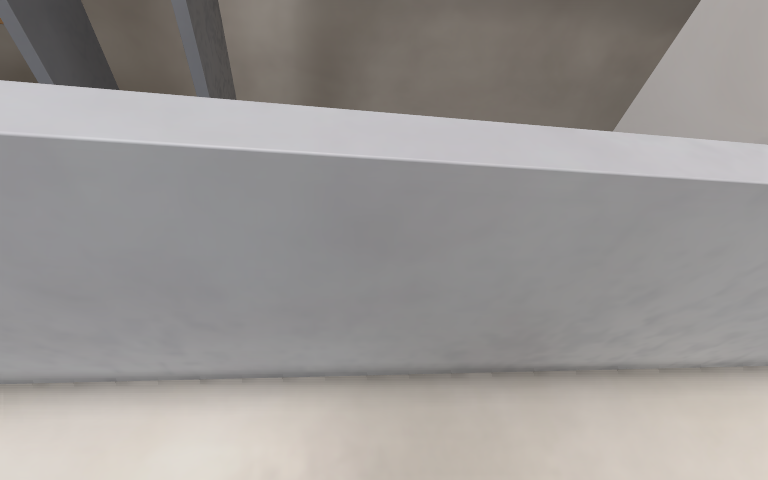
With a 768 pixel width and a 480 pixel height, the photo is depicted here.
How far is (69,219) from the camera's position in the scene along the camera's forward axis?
24.2 cm

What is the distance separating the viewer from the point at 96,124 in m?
0.21

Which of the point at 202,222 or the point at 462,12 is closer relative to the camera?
the point at 202,222

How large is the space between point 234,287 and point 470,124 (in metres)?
0.24

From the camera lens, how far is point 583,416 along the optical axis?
491 millimetres

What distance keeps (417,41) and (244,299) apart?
1.45 meters

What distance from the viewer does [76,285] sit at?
0.972 ft

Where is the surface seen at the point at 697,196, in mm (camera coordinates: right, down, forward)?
(242, -34, 271)

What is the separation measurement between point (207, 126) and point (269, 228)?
0.261ft

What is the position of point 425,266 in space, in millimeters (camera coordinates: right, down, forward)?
(37, 24, 312)

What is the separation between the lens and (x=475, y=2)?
1.36m

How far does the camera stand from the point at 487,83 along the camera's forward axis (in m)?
1.61

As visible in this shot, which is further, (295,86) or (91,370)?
(295,86)

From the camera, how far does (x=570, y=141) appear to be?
0.27m

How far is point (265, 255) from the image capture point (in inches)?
11.24

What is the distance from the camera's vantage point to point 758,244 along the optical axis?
32.4 cm

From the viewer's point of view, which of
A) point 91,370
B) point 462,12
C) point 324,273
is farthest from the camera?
point 462,12

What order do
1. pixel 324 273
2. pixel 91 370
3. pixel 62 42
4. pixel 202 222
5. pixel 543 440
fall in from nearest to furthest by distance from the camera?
pixel 202 222
pixel 324 273
pixel 91 370
pixel 543 440
pixel 62 42

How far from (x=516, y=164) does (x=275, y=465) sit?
0.41 metres

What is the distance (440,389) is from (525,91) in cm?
158.2

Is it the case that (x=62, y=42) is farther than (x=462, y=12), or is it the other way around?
(x=462, y=12)

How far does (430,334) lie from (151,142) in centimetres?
32.6

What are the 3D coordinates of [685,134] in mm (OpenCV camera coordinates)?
(373, -131, 435)
